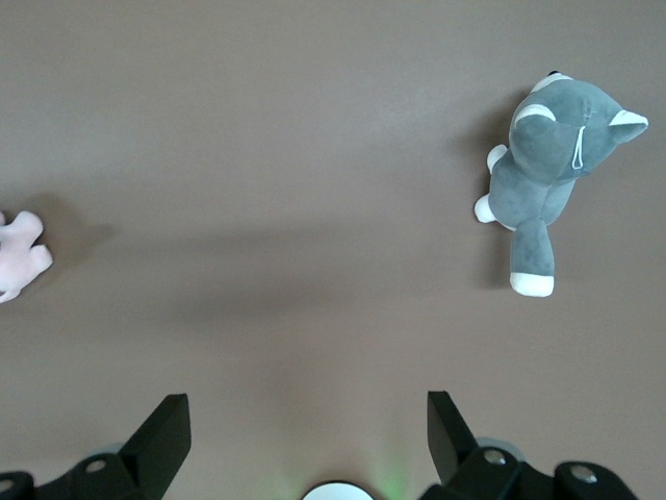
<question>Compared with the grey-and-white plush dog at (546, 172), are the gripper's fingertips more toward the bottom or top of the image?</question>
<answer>bottom</answer>
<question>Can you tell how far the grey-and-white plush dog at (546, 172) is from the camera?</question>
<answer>47.0 centimetres</answer>
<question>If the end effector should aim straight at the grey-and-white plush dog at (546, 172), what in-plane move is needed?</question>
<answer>right by 26.2 centimetres; up by 11.6 centimetres</answer>
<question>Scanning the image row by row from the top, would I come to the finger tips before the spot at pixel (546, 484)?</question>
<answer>yes</answer>
